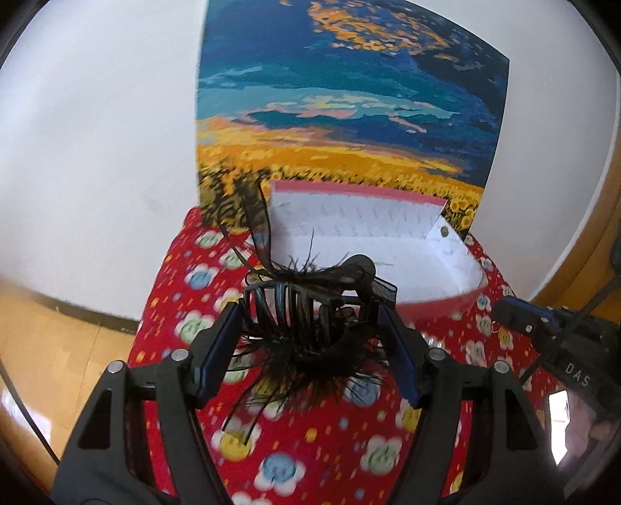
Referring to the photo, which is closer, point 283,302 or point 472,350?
point 283,302

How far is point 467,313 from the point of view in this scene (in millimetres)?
269

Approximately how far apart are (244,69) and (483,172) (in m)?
0.420

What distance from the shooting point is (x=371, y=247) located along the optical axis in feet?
1.158

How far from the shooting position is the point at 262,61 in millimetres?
228

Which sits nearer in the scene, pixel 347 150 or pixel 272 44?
pixel 272 44

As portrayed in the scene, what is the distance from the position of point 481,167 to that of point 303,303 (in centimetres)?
42.4

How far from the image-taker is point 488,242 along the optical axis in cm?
49.1

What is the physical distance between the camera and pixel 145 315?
0.218m

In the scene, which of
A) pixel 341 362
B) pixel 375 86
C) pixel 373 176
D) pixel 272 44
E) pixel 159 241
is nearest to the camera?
pixel 341 362

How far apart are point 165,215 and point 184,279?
20.0 centimetres

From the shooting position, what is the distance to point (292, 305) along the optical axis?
9.4cm

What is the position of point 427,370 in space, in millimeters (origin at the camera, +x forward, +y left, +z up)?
(64, -40, -40)

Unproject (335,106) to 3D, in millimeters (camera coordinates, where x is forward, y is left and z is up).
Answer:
(270, -37, 183)

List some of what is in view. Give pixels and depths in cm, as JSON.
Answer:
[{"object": "pink box", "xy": [446, 303], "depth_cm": 23.4}, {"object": "black feathered hair clip", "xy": [307, 311], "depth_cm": 9.2}]

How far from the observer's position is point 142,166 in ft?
1.090

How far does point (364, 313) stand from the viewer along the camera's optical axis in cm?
10.4

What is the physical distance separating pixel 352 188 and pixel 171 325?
0.278 m
